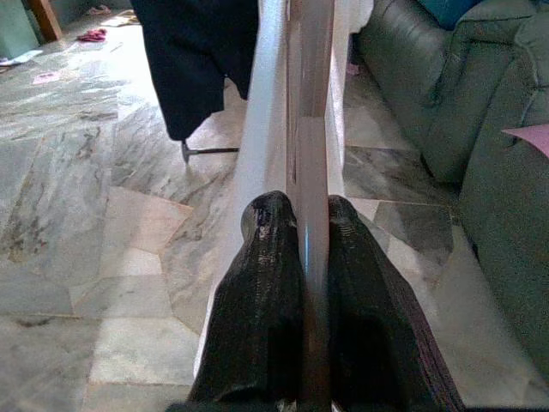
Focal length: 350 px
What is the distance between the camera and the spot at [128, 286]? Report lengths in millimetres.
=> Somewhere near 902 millimetres.
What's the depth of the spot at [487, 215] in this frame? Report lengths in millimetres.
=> Its depth is about 836 millimetres.
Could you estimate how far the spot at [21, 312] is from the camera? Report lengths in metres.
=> 0.862 metres.
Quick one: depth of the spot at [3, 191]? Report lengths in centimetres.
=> Around 118.1 centimetres.
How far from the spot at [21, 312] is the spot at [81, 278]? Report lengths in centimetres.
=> Around 14.7 centimetres, point to point.
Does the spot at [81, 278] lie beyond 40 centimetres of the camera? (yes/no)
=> yes
